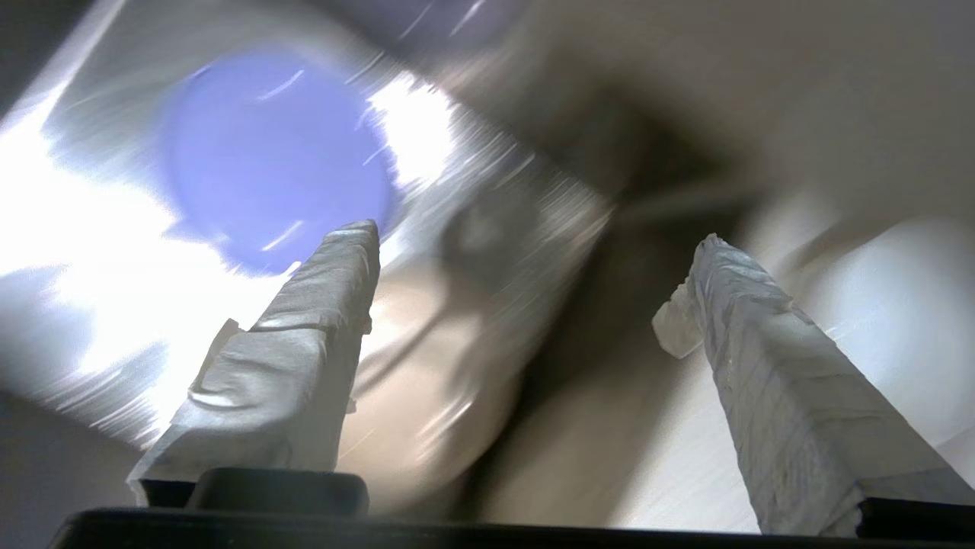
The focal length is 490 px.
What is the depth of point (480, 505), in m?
0.44
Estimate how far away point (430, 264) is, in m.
0.46
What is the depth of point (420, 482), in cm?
44.2
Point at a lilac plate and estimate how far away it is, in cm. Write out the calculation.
Location: (275, 159)
Opposite edges: (174, 203), (368, 109)
Apparent size = √((368 - 174)² + (203 - 109)²) = 216 px
Actual size ≈ 17.9 cm
Distance from the camera = focal length · actual size / apparent size = 490 · 17.9 / 216 = 40.6 cm
